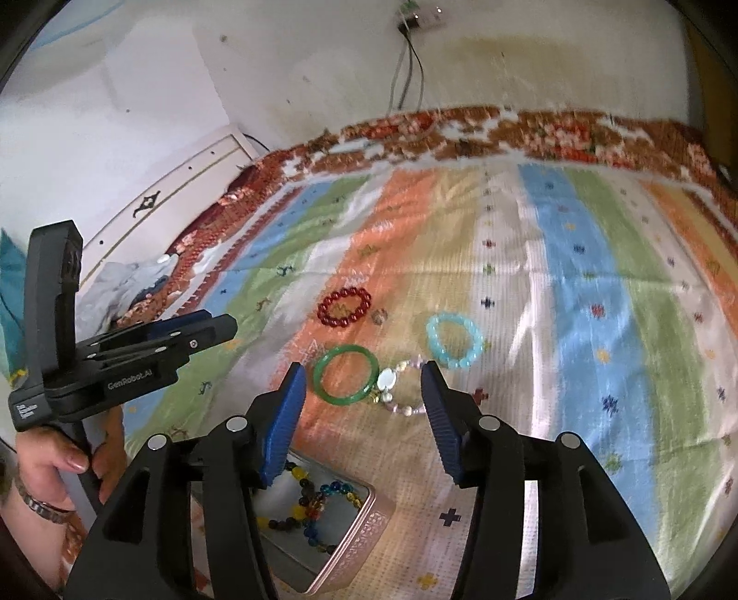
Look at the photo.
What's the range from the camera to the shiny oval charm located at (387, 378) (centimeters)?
~28.1 cm.
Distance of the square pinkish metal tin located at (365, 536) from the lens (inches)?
~5.7 in.
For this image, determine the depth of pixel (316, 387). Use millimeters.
~303 mm.
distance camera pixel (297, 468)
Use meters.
~0.230 m.
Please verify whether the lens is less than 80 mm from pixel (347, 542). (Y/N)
N.
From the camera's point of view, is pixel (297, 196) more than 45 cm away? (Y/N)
Y.
